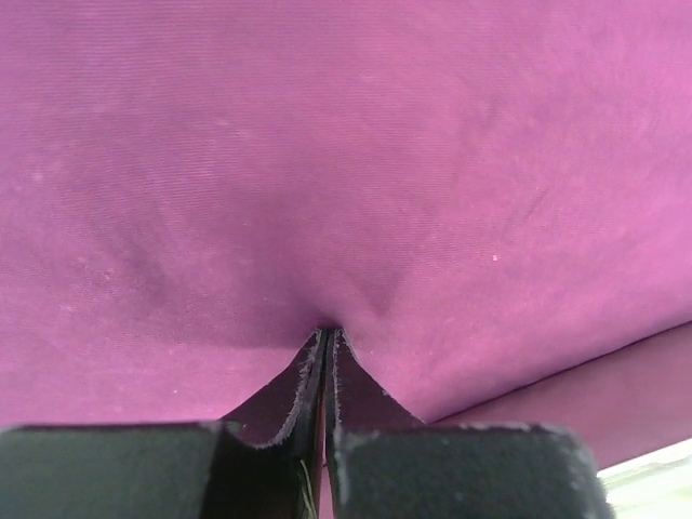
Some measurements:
> Looking at this photo, what's the depth of the surface at column 251, row 311?
A) 5.9 cm B) 8.8 cm C) 13.3 cm
C) 13.3 cm
> Are the camera and the surface at column 540, row 98 separated by more than 20 cm?
A) No B) Yes
A) No
> Measure the straight-line distance from the surface at column 401, row 110 to the surface at column 564, row 322.
A) 10.7 cm B) 6.7 cm
A) 10.7 cm
> How far is the surface at column 60, row 177 from where the picture was taken?
A) 2.7 cm B) 10.0 cm C) 5.2 cm D) 1.4 cm
B) 10.0 cm
> Tell me the distance from the camera to the surface at column 375, row 226.
A) 7.4 cm B) 12.1 cm
B) 12.1 cm
> How much larger is the depth of the surface at column 564, row 322 than that of the surface at column 69, row 74?
A) 4.8 cm B) 7.1 cm
B) 7.1 cm
